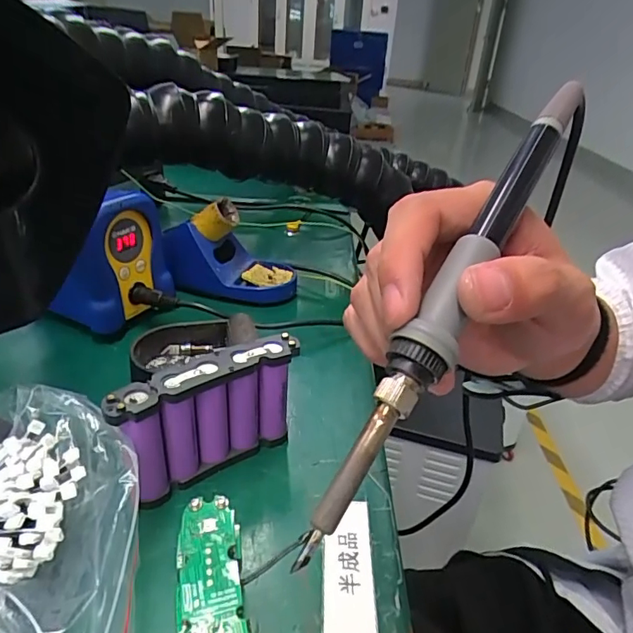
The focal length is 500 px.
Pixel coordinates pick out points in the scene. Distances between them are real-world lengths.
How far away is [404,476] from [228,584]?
0.73m

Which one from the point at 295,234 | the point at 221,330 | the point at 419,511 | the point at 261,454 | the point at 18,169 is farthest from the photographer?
the point at 419,511

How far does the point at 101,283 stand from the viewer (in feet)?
1.39

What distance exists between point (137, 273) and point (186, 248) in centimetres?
7.1

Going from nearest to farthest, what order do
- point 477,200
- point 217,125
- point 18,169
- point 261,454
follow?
point 477,200 < point 18,169 < point 261,454 < point 217,125

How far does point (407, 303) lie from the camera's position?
6.31 inches

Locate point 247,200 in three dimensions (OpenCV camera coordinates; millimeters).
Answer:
(-115, -194, 839)

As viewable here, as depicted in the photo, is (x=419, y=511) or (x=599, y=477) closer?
(x=599, y=477)

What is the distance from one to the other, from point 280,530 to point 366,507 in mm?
54

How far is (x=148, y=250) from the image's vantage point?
1.516 feet

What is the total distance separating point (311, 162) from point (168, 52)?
0.20 m

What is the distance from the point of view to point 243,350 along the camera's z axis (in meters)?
0.31

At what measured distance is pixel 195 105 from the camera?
0.49 meters

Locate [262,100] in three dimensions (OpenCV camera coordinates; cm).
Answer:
(-8.5, -33.9, 78.3)

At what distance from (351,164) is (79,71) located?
1.267 feet

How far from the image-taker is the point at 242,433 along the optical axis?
32.5 centimetres

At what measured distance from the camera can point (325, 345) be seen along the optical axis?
0.47 m

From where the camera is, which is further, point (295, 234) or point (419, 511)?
point (419, 511)

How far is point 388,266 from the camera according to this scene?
164 mm

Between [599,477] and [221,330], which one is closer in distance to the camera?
[221,330]

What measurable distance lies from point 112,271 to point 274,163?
8.58 inches

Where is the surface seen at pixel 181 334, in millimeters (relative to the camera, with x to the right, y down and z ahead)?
(-114, 15, 420)

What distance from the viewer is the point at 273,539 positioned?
0.909 feet
